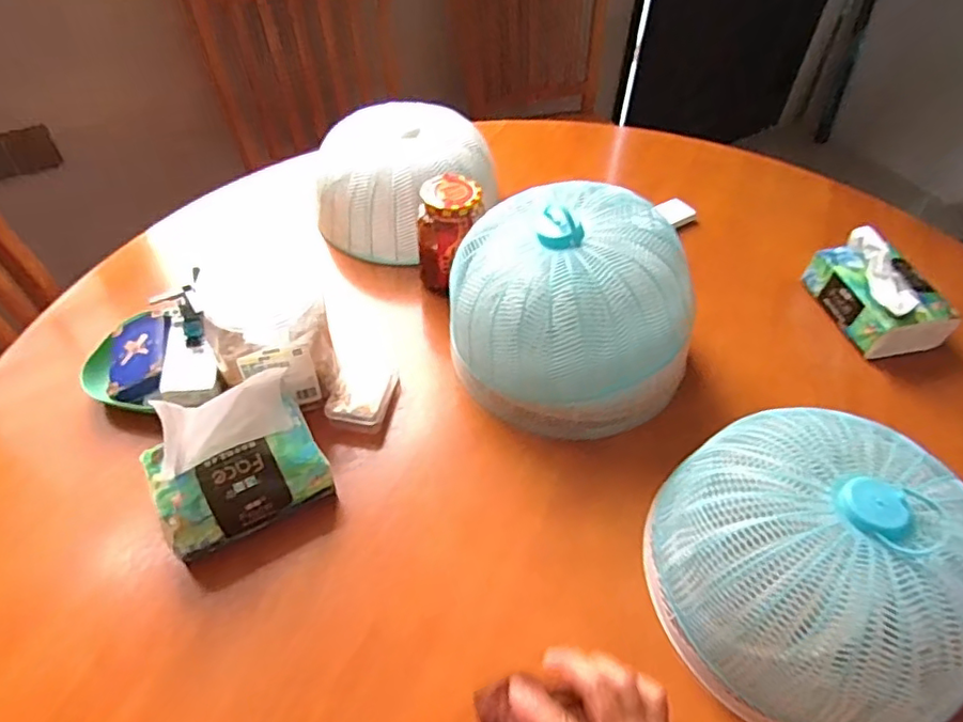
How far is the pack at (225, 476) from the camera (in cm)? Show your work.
Edge pixels: (149, 490), (306, 422)
Actual size: about 14.1 cm
Size in pixels = sqrt((306 - 149)^2 + (490 - 422)^2) = 171 px
Focal length: about 620 px
Depth = focal length * actual size / size in pixels = 620 * 14.1 / 171 = 51.1 cm
